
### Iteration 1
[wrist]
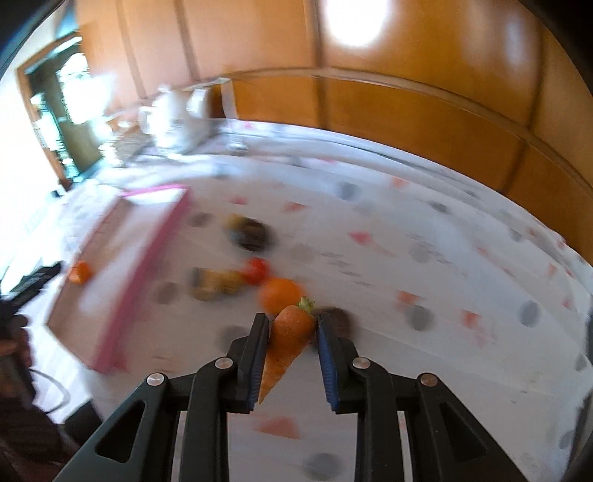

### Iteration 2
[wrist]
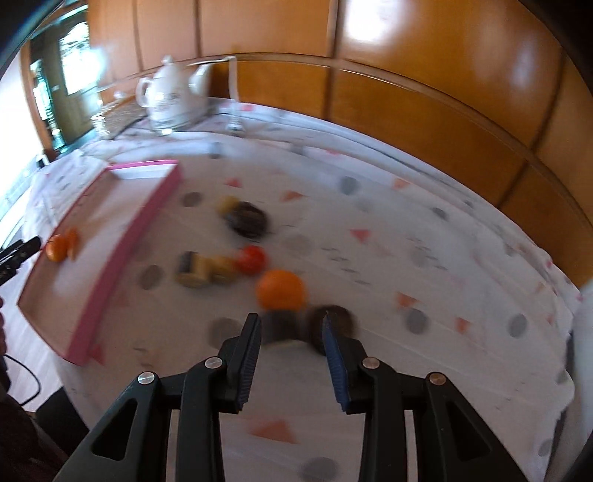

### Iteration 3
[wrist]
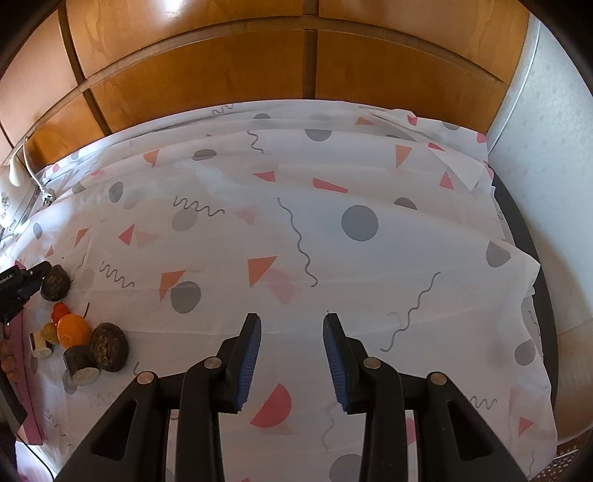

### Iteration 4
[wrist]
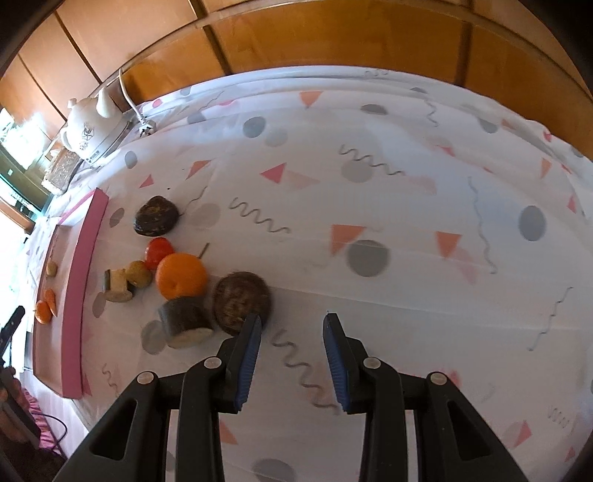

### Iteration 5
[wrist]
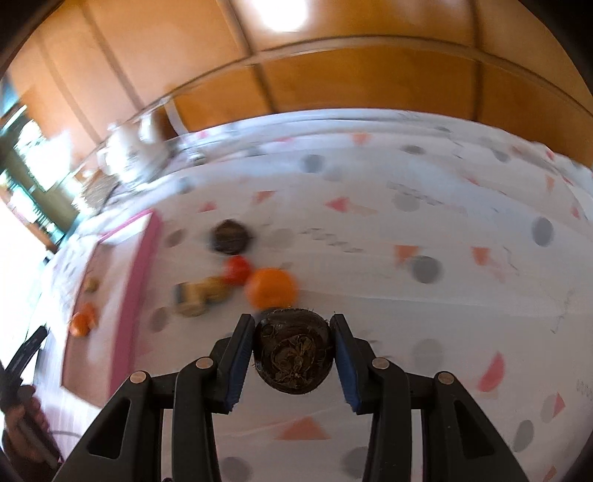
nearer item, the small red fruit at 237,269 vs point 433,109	small red fruit at 237,269
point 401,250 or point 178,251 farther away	point 178,251
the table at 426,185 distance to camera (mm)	228
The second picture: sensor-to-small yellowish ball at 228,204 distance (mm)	251
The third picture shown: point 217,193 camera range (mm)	227
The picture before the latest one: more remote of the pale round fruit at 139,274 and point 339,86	point 339,86
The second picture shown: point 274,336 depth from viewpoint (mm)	161
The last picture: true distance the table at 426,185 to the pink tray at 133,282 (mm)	379
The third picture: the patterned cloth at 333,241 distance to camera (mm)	195
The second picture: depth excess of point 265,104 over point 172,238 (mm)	190
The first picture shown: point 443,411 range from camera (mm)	52
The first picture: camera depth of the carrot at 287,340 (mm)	110
